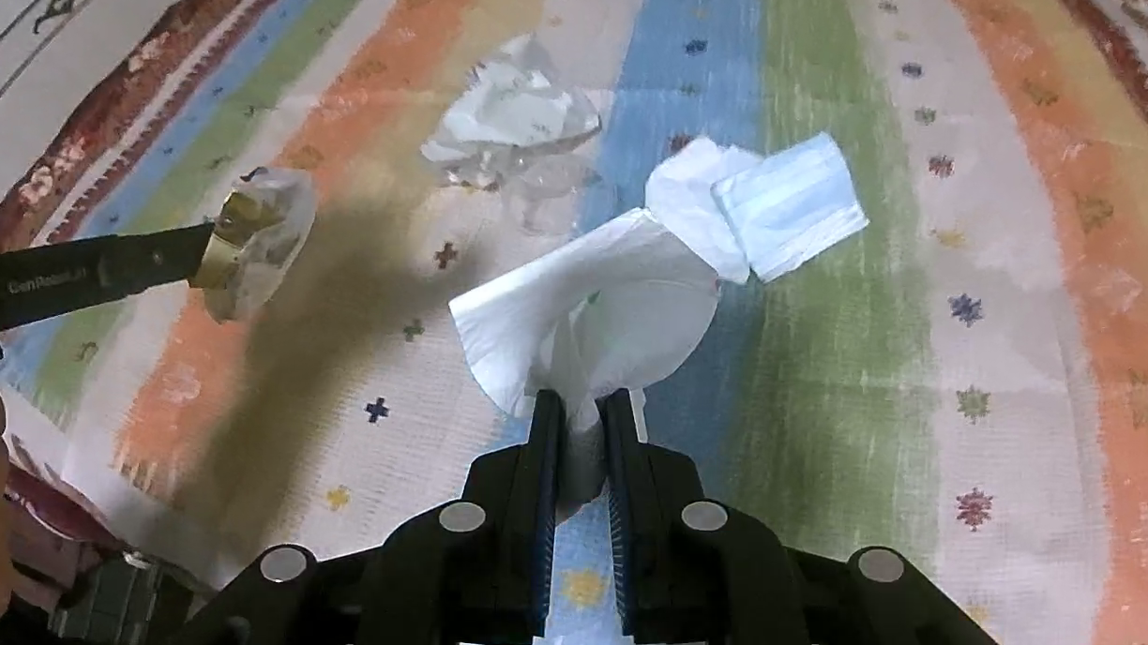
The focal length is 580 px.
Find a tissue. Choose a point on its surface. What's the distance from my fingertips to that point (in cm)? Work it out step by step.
Where the fingertips would meet: at (582, 427), depth ≈ 12.9 cm
Tissue: at (601, 316), depth ≈ 13.0 cm
Forward = object depth − fingertip depth = 13.0 − 12.9 = 0.1 cm
Right of the fingertips ≈ 0.4 cm
Down from the fingertips ≈ -2.6 cm
Straight-line distance = √(forward² + right² + down²) = √(0.1² + 0.4² + (-2.6)²) = 2.6 cm
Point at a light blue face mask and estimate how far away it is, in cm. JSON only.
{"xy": [789, 206], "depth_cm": 32.4}
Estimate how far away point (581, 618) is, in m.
0.23
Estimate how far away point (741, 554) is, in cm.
6.9
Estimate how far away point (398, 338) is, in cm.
34.7
